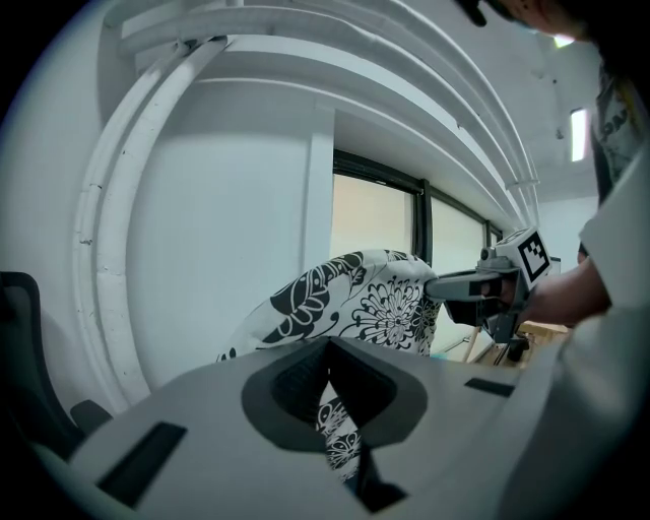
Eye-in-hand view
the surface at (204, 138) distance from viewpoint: 41.6 centimetres
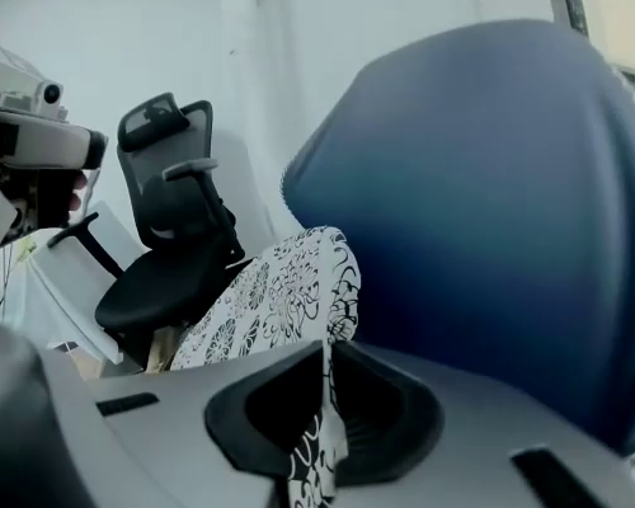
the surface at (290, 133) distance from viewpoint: 69.7 centimetres
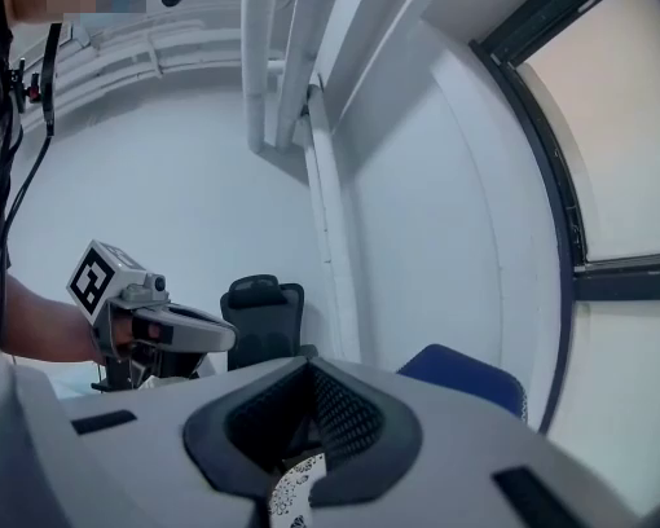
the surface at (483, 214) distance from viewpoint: 43.6 centimetres
